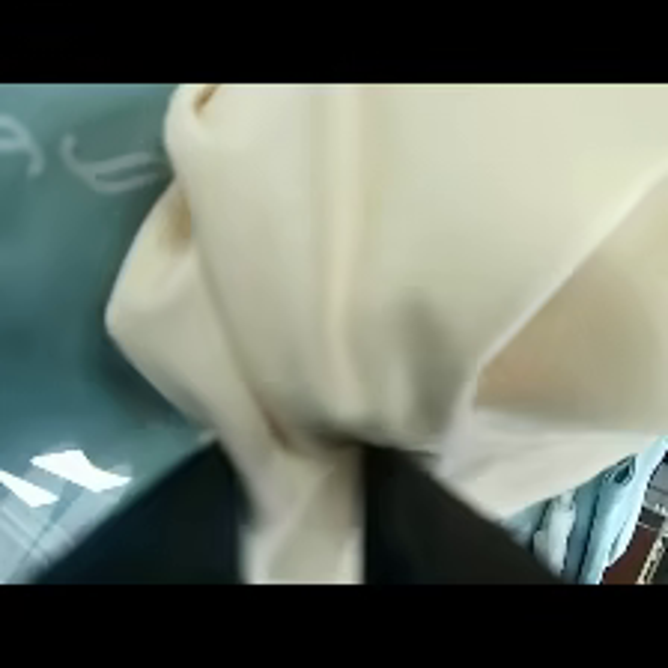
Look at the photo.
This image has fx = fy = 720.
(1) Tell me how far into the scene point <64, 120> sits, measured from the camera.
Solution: 5.1 inches
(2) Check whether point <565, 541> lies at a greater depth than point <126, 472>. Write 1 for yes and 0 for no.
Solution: 1
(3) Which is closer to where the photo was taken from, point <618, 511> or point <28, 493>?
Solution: point <28, 493>
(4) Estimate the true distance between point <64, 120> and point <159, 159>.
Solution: 1.0 inches
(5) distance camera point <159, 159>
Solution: 5.9 inches
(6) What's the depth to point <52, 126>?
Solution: 5.1 inches
